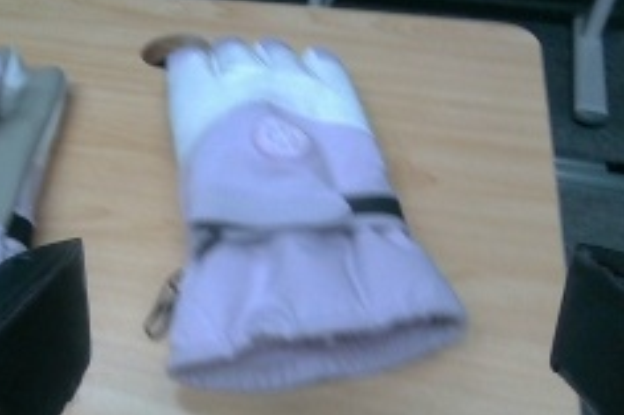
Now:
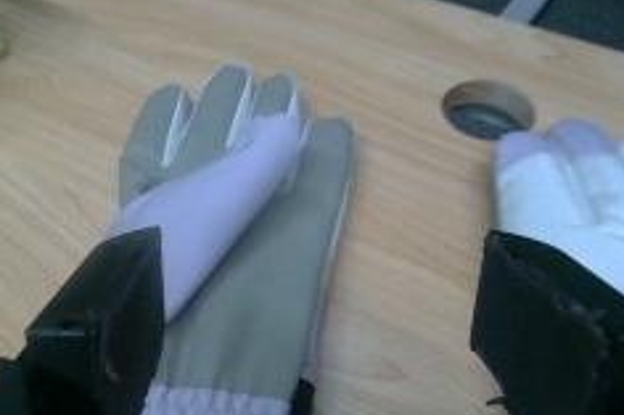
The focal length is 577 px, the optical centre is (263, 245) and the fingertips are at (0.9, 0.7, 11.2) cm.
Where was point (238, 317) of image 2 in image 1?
out of view
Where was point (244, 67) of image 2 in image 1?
out of view
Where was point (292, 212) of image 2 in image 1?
[9, 123]
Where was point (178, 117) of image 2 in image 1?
out of view
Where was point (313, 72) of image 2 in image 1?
[41, 51]
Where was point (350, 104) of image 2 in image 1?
[71, 65]
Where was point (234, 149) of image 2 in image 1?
out of view
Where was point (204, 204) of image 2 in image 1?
out of view
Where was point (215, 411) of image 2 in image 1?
out of view
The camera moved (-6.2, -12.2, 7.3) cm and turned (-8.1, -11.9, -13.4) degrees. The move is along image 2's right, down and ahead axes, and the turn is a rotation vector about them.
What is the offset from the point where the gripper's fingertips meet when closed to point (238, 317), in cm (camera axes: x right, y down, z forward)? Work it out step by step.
Match in image 1: out of view, so can't triangulate
Depth by eye ~ 22.2 cm
Right of the camera = (x - centre x) * depth / focal length = (238 - 263) * 22.2 / 577 = -1.0 cm
Down from the camera = (y - centre y) * depth / focal length = (317 - 245) * 22.2 / 577 = 2.8 cm
Offset = (right, down, depth) - fingertips = (-1.0, 2.8, 22.2) - (0.9, 0.7, 11.2) = (-1.9, 2.1, 11.0) cm
Would closing now pinch that exact spot? no
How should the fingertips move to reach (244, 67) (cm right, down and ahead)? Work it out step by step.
Match in image 1: out of view, so can't triangulate
Depth by eye ~ 31.5 cm
Right of the camera = (x - centre x) * depth / focal length = (244 - 263) * 31.5 / 577 = -1.0 cm
Down from the camera = (y - centre y) * depth / focal length = (67 - 245) * 31.5 / 577 = -9.7 cm
Offset = (right, down, depth) - fingertips = (-1.0, -9.7, 31.5) - (0.9, 0.7, 11.2) = (-1.9, -10.4, 20.3) cm
Would closing now pinch that exact spot? no
